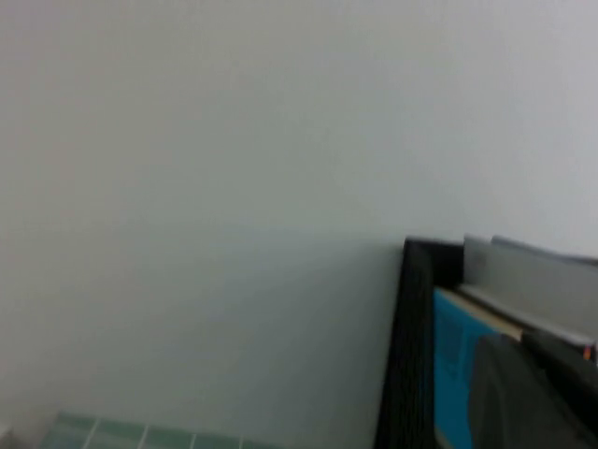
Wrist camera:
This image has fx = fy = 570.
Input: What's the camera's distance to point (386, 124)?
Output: 59.0 centimeters
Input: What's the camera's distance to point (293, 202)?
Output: 57.6 centimeters
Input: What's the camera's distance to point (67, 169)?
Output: 54.3 centimeters
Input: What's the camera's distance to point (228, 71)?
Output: 56.8 centimeters
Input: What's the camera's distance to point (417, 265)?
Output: 52.9 centimeters
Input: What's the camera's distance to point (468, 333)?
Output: 40.5 centimeters
